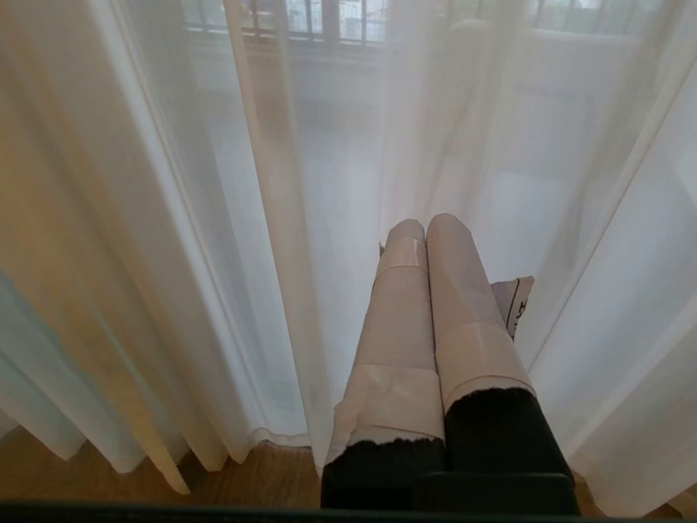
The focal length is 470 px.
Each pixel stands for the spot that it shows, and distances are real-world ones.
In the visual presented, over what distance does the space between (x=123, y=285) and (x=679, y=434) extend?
3.261 feet

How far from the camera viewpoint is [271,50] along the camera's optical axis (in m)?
0.46

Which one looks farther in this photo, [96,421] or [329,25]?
[96,421]

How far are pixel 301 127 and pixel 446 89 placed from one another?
6.54 inches

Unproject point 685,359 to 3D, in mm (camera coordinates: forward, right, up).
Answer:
(766, 594, -174)

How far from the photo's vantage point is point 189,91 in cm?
50.3

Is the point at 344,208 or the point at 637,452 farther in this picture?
the point at 637,452

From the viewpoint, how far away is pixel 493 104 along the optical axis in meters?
0.48

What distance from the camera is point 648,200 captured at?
21.69 inches

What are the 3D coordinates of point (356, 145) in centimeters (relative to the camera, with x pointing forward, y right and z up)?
(54.2, 1.1, 13.4)

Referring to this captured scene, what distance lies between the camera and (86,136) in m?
0.51

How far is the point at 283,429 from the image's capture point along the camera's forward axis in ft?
3.59

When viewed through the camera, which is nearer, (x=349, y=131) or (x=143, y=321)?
(x=349, y=131)

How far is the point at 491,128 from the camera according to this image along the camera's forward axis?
501mm

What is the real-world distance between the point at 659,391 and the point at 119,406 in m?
0.97

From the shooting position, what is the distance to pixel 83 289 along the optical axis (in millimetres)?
639

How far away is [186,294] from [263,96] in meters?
0.36
